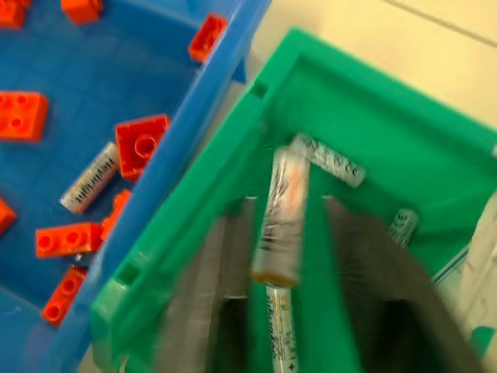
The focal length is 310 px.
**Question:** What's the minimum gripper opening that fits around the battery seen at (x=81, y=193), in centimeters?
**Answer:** 1.5

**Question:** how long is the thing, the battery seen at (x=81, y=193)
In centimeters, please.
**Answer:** 4.6

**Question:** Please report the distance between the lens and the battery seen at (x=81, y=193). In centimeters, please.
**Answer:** 18.6

